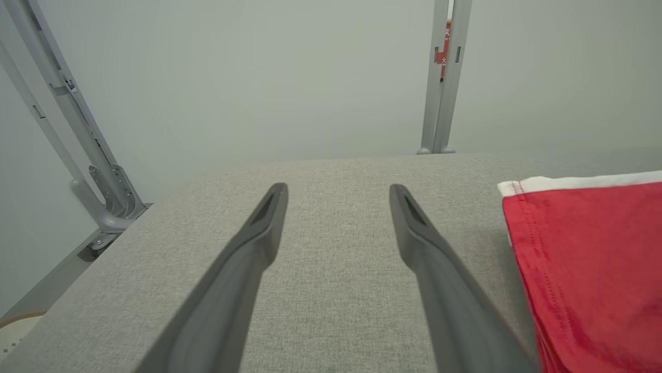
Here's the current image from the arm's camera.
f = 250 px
- How far is the spot at (367, 230) beyond the garment at (589, 269) as seen from the camera, in cm?
- About 11 centimetres
- How far off is the spot at (179, 75) from whoever took this picture, in cm?
- About 65 centimetres
- whats closer to the camera the spot at (267, 226) or the spot at (423, 31)
- The spot at (267, 226)
- Could you figure out which of the spot at (288, 39) and the spot at (331, 346) is farther away?
- The spot at (288, 39)
- Does the spot at (502, 259) sit beyond the 17 centimetres mark from the camera? True or false?
- True
- Not the pixel distance, the real one: how far is the spot at (331, 346) from the garment at (589, 269), in cm?
- About 18 centimetres
